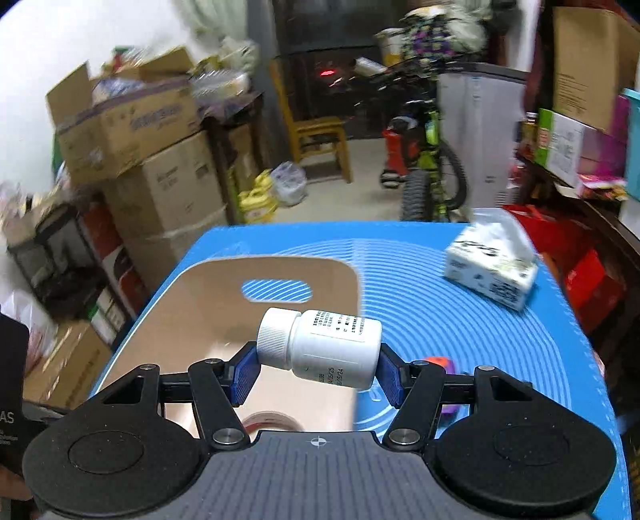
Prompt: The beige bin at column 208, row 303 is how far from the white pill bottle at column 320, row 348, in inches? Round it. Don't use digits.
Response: Ten inches

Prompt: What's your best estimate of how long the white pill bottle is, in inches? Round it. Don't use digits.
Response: Two inches

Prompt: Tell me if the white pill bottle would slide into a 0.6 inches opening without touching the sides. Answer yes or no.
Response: No

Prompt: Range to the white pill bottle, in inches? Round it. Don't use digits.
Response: Five inches

